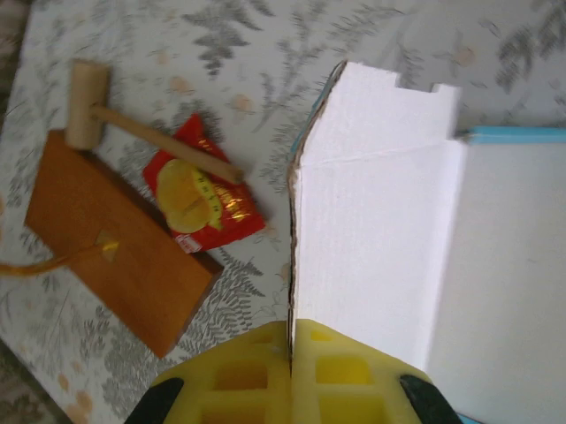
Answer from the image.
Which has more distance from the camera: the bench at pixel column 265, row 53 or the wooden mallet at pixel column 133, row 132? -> The wooden mallet.
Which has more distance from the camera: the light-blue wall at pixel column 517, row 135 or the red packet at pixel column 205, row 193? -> The red packet.
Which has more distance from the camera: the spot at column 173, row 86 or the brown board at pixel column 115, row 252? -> The brown board at pixel column 115, row 252.
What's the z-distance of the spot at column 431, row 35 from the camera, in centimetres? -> Approximately 20.0 cm.
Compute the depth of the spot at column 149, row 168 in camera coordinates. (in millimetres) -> Approximately 293 mm.
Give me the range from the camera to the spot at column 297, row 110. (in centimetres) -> Approximately 24.1 cm.
